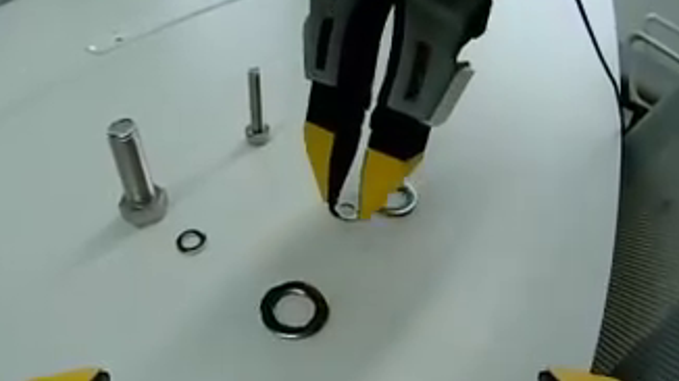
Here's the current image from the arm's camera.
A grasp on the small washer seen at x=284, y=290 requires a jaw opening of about 3.5 cm.
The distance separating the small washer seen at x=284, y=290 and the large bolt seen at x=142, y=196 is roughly 10.9 cm.
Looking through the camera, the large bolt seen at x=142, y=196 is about 26.7 cm away.
